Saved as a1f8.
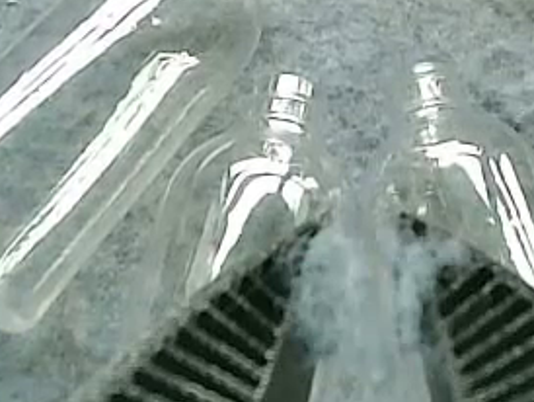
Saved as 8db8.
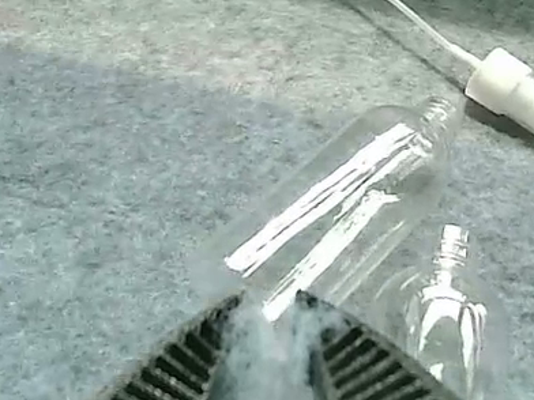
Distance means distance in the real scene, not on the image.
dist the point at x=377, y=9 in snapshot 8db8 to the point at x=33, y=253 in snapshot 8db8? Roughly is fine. 193 mm
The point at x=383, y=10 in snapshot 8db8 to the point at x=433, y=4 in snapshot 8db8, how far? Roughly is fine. 26 mm
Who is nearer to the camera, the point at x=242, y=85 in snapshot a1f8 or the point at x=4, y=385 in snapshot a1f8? the point at x=4, y=385 in snapshot a1f8
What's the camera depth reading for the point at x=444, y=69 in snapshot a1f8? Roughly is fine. 234 mm
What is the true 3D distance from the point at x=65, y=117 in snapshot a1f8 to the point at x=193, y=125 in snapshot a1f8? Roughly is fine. 41 mm
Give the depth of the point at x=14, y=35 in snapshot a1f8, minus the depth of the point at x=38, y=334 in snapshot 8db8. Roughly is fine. 38 mm
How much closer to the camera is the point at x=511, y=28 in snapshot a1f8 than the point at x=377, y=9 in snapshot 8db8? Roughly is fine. 57 mm
